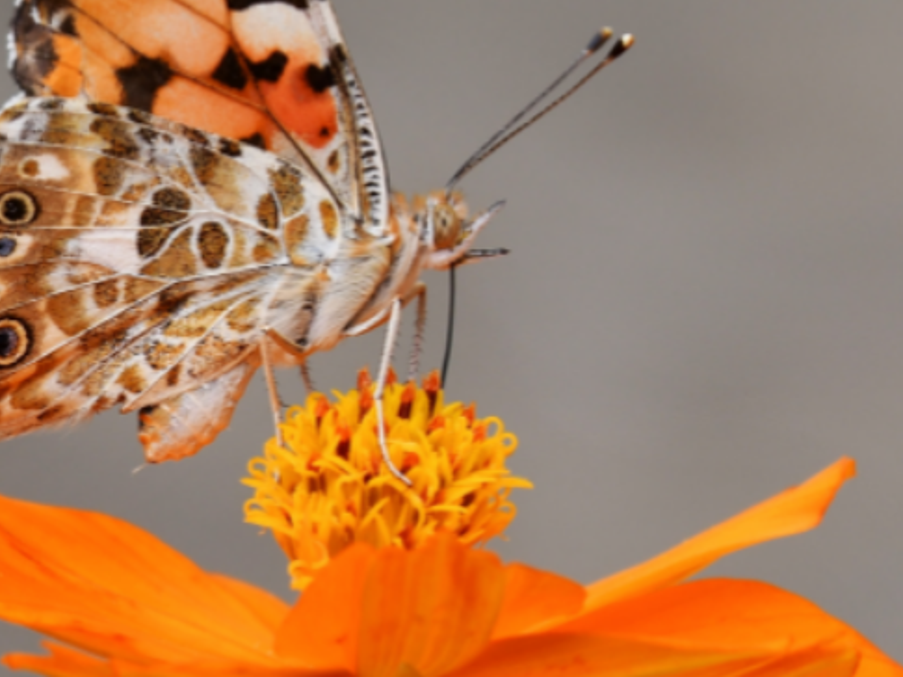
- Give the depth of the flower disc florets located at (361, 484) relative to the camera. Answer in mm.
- Close to 103 mm.
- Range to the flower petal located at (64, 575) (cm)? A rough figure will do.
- The flower petal located at (64, 575) sits about 10 cm away.
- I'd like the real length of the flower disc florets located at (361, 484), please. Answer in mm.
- Probably 14 mm.
